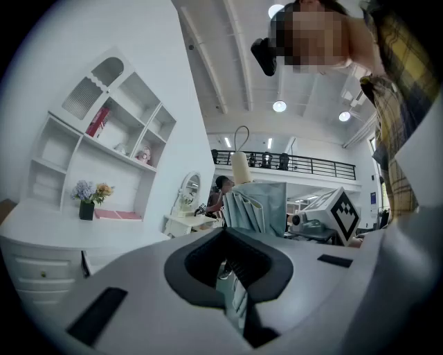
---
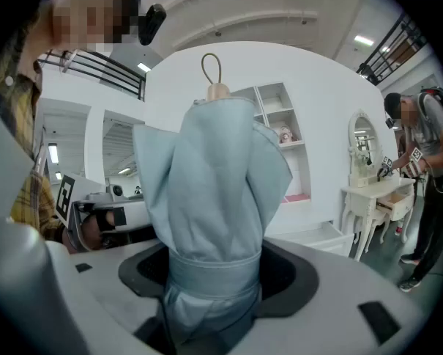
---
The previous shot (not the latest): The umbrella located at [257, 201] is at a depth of 0.4 feet.
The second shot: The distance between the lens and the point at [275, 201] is 0.3 feet.
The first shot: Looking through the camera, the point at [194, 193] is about 6.6 feet away.
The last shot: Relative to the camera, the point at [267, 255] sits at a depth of 0.2 feet.
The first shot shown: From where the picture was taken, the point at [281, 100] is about 12.6 feet away.
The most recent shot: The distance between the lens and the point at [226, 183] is 0.2 feet.
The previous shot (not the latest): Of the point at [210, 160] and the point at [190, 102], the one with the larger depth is the point at [210, 160].
